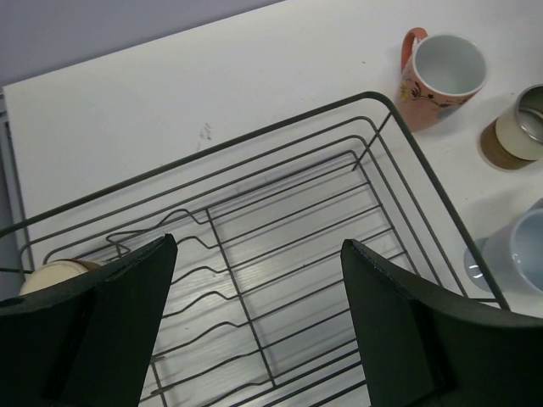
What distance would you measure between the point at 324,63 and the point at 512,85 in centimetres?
26.6

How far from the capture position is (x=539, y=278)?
34.9cm

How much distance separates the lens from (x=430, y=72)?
15.59 inches

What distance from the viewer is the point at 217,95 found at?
456mm

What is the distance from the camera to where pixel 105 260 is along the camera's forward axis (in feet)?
1.290

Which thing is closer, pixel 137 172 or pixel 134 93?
pixel 137 172

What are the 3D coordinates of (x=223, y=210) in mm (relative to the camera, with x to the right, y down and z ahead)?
(-58, 6, 411)

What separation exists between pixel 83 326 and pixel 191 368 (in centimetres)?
32.1

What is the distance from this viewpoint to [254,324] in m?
0.373

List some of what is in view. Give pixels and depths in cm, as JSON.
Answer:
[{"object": "rack", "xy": [259, 246], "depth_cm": 39.8}, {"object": "pink cup", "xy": [441, 76], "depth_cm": 39.6}]

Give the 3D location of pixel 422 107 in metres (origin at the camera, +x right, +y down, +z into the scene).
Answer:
(0.172, -0.112, 0.374)

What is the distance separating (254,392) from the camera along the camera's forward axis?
35.3 cm

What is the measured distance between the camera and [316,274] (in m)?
0.388

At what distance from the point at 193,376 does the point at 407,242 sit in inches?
11.41

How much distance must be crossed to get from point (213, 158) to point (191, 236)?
105 mm

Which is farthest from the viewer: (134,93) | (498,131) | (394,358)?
(134,93)

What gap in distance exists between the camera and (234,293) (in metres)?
0.382

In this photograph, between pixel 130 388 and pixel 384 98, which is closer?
pixel 130 388
